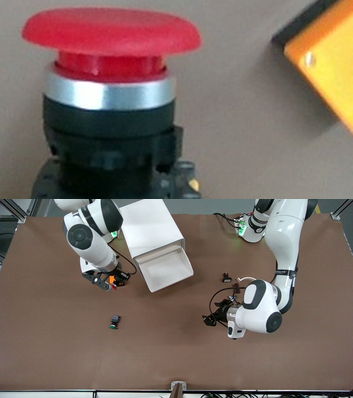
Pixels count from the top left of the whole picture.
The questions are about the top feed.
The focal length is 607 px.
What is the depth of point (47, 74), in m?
0.134
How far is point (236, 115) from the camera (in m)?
0.469
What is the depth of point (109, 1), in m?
0.439
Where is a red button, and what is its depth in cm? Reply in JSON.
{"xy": [108, 35], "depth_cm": 12.7}
